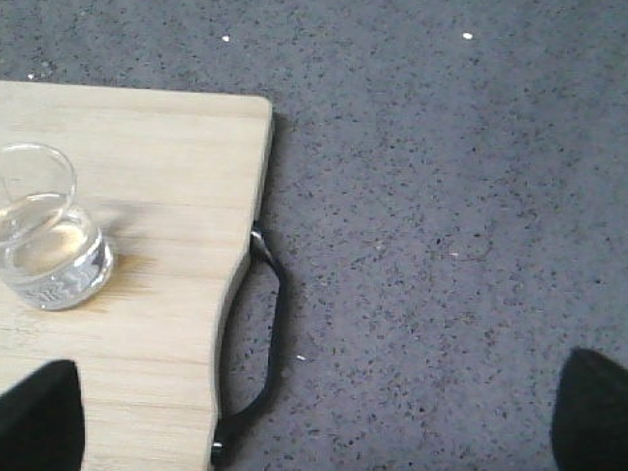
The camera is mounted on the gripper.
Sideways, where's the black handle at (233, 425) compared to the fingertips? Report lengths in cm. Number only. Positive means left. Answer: 3.7
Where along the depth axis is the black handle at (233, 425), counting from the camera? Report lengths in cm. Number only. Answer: 26.5
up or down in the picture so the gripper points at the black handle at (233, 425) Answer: down
